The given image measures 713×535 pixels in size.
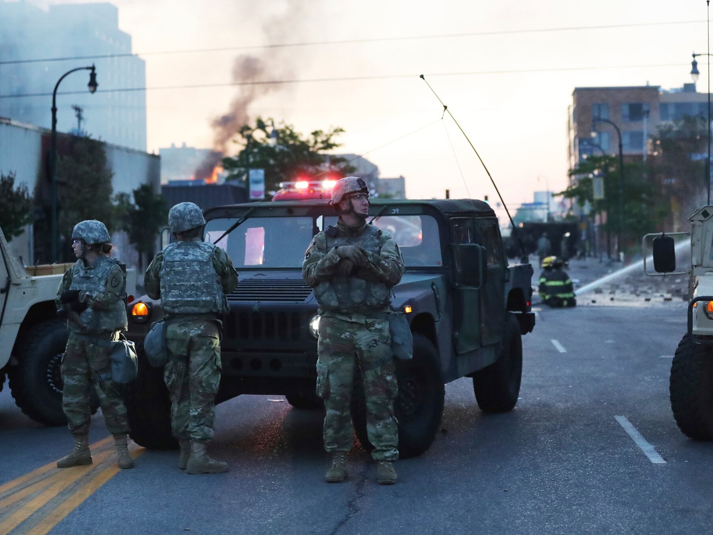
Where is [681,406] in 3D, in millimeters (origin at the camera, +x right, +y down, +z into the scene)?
(2461, 1052, 7835)

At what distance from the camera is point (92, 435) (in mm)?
8861

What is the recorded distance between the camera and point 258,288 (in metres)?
7.72

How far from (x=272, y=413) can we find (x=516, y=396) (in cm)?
238

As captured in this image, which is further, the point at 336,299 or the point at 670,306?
the point at 670,306

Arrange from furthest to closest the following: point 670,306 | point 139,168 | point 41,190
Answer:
1. point 139,168
2. point 41,190
3. point 670,306

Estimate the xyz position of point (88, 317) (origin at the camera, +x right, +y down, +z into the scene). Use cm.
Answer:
(-185, 34, 712)

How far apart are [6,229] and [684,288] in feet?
73.5

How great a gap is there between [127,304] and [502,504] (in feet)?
14.3

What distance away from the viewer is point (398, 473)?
6.98m

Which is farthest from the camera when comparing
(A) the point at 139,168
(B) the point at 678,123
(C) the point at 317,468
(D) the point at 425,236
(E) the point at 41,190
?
(B) the point at 678,123

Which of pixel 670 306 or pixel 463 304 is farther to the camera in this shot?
pixel 670 306

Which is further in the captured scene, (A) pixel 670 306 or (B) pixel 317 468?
(A) pixel 670 306

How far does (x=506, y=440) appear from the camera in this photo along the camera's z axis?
835 centimetres

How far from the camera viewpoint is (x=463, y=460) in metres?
7.44

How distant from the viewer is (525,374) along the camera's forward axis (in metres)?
12.9

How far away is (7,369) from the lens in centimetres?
923

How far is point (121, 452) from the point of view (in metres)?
7.19

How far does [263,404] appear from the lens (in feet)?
35.1

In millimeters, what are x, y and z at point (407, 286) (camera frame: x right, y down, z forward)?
(380, 143, 7650)

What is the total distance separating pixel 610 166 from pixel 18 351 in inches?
2834

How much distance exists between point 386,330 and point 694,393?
2612 mm

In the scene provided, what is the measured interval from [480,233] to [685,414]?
2460 mm
